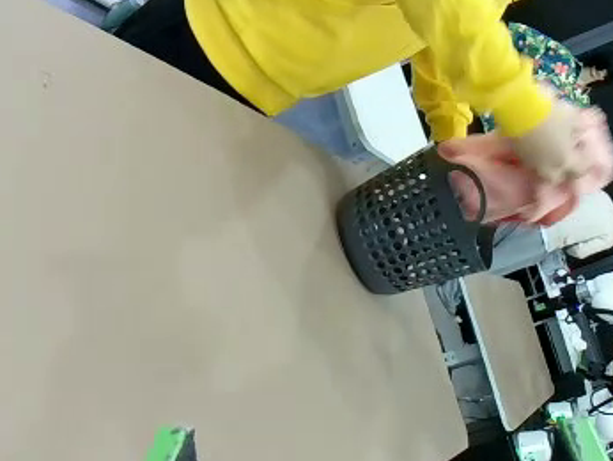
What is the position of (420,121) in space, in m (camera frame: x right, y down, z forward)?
(0.352, -0.342, 1.967)

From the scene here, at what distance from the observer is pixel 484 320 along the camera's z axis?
2.08 m

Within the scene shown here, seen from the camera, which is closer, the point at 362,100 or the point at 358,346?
the point at 358,346

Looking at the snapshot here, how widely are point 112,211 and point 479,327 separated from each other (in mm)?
1616

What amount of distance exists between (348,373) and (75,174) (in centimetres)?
49.0

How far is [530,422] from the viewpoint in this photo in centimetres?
239.5

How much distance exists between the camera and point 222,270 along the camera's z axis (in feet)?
2.35

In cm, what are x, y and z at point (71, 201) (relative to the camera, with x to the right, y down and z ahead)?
(-20.9, -2.7, 54.8)

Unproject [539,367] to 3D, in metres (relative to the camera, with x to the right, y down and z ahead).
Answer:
(0.990, 0.587, 2.581)

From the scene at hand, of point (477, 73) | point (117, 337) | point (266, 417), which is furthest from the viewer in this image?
point (477, 73)

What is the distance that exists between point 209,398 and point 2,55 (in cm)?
37.8

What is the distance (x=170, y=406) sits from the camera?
1.842ft

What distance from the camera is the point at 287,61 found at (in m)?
0.91

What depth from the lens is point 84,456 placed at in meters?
0.46

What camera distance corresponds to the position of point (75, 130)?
581mm

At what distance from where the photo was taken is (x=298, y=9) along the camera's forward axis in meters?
0.86

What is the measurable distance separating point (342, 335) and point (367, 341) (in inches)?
3.17

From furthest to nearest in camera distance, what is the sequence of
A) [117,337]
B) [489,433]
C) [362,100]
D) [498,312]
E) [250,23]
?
[498,312] → [489,433] → [362,100] → [250,23] → [117,337]

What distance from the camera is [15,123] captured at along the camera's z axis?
1.690 feet

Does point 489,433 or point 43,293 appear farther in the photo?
point 489,433

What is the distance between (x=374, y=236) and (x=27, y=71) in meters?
0.61

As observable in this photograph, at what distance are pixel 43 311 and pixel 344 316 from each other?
21.02 inches

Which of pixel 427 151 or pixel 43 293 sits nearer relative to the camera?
pixel 43 293
